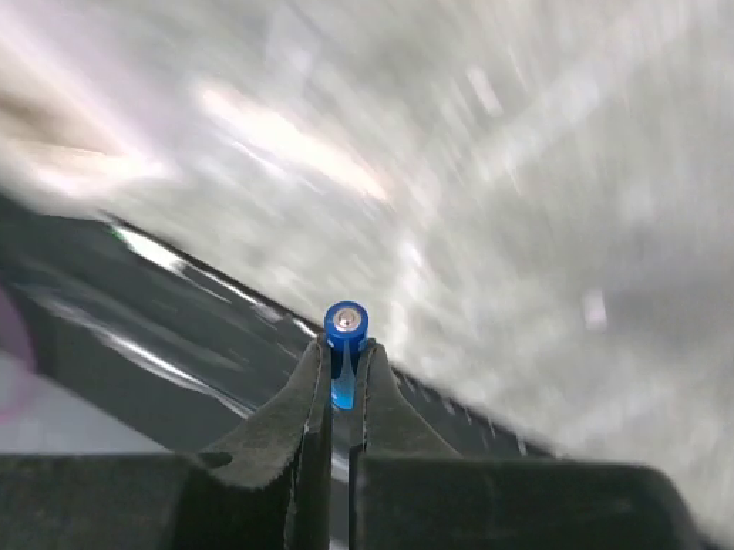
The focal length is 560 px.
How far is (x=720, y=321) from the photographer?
0.24 m

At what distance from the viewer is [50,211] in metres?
0.31

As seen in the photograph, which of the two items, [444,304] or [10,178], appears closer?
[444,304]

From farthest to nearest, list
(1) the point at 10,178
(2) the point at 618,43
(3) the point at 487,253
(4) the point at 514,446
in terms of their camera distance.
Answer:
1. (1) the point at 10,178
2. (4) the point at 514,446
3. (3) the point at 487,253
4. (2) the point at 618,43

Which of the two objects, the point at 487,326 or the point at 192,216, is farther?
the point at 192,216

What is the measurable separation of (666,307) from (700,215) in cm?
4.2

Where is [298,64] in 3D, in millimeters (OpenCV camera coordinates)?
(-31, -95, 254)

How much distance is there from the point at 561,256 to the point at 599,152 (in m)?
0.05

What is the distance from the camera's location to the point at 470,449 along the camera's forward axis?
0.28 m

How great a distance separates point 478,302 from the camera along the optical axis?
263 millimetres

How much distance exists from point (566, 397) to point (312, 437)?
0.21 metres

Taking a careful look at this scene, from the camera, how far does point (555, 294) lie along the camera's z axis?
253 mm

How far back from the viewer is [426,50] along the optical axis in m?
0.24

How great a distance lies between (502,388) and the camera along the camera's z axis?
0.894 feet

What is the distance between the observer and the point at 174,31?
26.5 centimetres

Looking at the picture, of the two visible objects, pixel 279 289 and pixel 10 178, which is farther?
pixel 10 178

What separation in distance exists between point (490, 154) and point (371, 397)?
0.17 m

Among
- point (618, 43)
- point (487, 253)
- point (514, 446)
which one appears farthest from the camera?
point (514, 446)

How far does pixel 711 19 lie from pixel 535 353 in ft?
0.50

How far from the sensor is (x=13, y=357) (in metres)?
0.34

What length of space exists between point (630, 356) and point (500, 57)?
14.4 cm

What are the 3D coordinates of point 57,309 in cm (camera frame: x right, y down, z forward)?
(-18.1, 2.0, 32.6)

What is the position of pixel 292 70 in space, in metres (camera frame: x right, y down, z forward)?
(-0.034, -0.093, 0.255)
